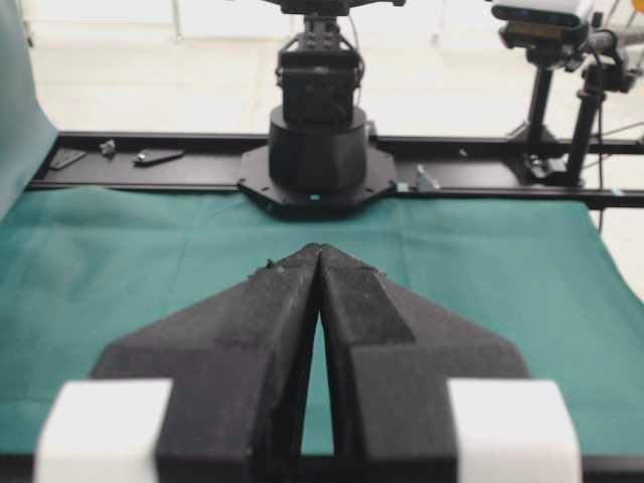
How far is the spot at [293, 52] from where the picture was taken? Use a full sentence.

The spot at [293, 52] lies at roughly 646 mm from the camera.

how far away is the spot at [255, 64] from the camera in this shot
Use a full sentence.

The depth of the spot at [255, 64] is 3164 mm.

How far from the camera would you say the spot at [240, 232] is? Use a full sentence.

The range from the camera to the spot at [240, 232] is 676 mm.

